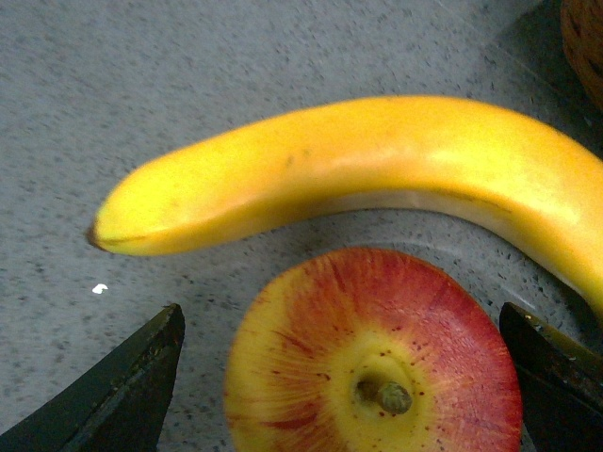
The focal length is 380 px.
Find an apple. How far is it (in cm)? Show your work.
Location: (363, 350)
Endpoints: (231, 349), (506, 349)
Apparent span = 506 - 231 = 275 px
True span: about 5.6 cm
Depth = focal length * true span / apparent span = 380 * 5.6 / 275 = 7.7 cm
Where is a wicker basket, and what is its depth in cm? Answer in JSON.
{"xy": [580, 14], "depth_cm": 14.5}
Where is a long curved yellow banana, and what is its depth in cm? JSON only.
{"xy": [478, 162], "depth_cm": 11.4}
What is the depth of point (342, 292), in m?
0.077
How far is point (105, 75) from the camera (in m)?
0.182
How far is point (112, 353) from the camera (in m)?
0.077
